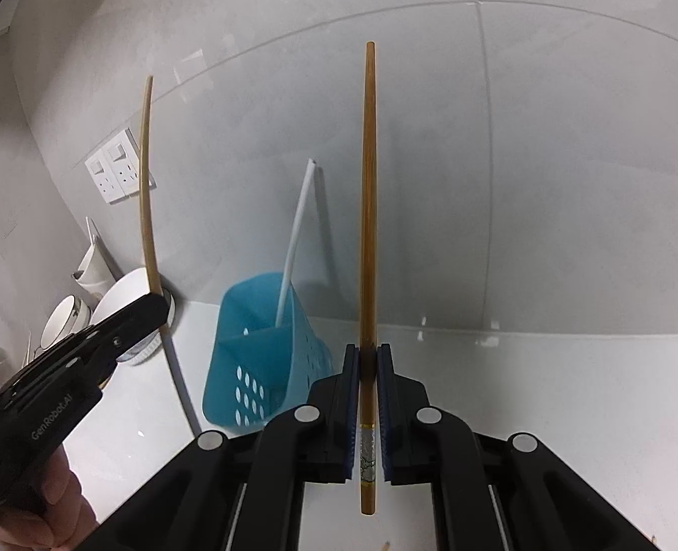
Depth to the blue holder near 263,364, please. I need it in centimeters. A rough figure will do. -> roughly 29 cm
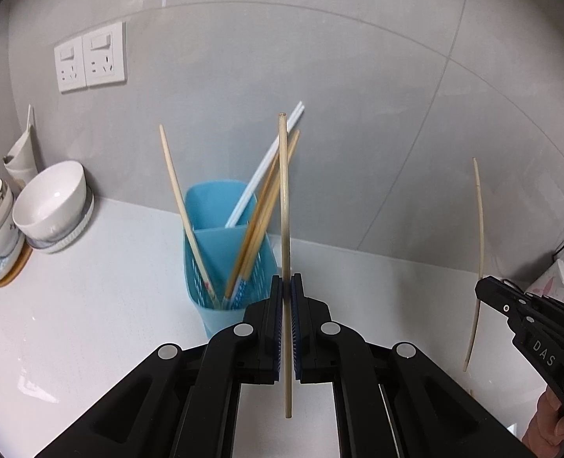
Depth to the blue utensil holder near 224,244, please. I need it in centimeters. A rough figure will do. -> roughly 27 cm
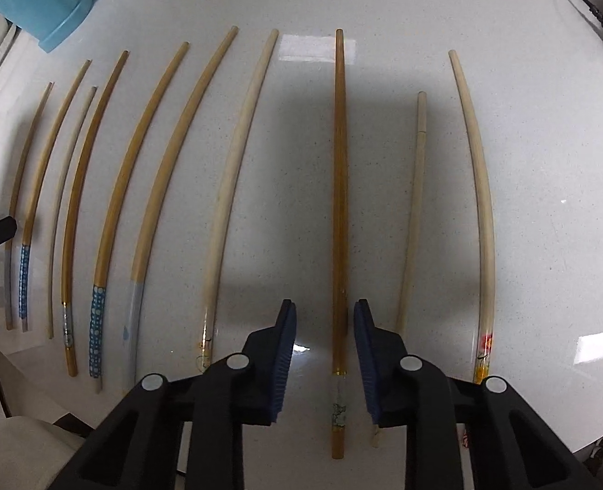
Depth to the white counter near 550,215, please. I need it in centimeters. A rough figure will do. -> roughly 12 cm
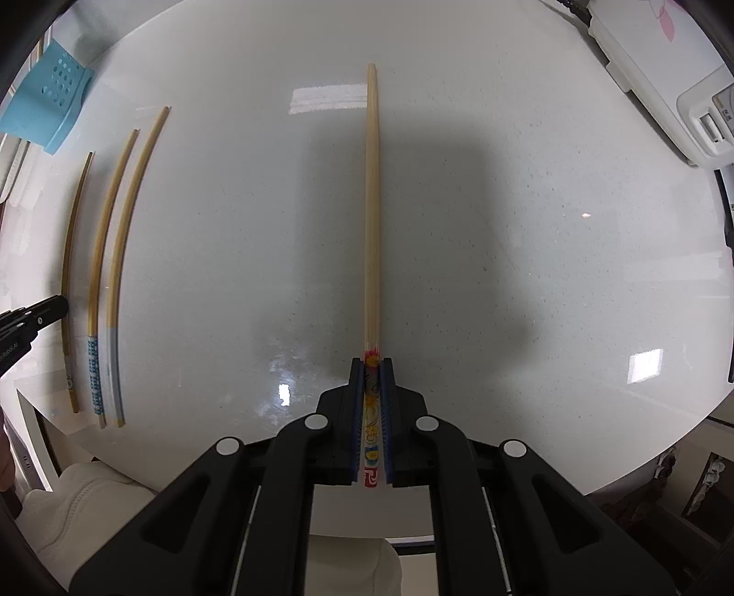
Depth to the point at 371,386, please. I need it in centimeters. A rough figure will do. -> roughly 11 cm
